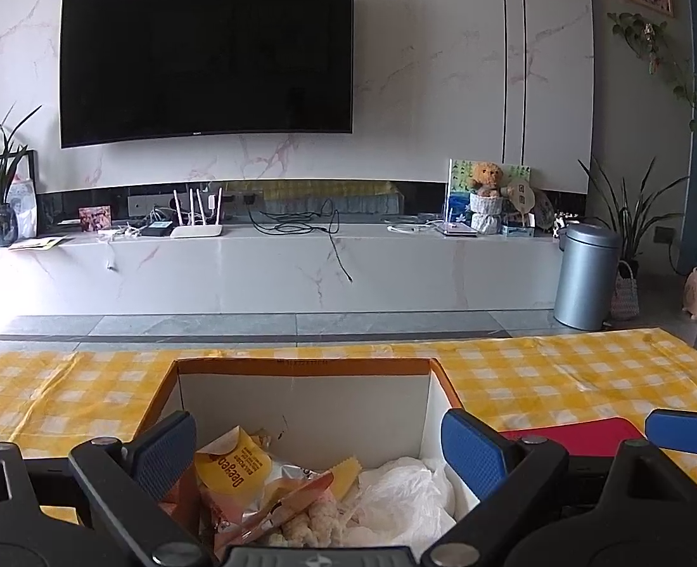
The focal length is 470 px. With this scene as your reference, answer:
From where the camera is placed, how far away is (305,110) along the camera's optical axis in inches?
67.13

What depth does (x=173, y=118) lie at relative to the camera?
5.421ft

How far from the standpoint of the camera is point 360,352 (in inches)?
24.70

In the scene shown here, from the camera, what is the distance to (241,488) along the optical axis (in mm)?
283

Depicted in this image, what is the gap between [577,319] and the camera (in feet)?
5.689

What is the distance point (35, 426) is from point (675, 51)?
2.929 meters

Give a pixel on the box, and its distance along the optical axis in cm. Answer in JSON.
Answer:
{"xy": [303, 370], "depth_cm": 36.1}

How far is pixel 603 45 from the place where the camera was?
72.93 inches

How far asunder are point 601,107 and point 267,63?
1.555 meters

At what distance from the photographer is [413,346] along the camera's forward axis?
652 millimetres

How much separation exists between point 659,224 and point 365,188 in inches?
64.85

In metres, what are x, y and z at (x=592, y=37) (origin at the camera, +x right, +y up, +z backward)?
(1.169, 1.171, -1.812)

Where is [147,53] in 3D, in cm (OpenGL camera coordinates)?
(-75.3, 89.6, -155.5)

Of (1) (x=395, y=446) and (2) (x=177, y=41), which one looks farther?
(2) (x=177, y=41)

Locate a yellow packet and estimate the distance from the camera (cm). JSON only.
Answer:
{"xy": [230, 468], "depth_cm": 30.0}

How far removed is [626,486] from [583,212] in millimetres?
2305

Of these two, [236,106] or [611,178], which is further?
[611,178]

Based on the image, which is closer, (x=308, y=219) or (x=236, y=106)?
(x=236, y=106)

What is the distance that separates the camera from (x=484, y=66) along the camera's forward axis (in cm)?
182.2
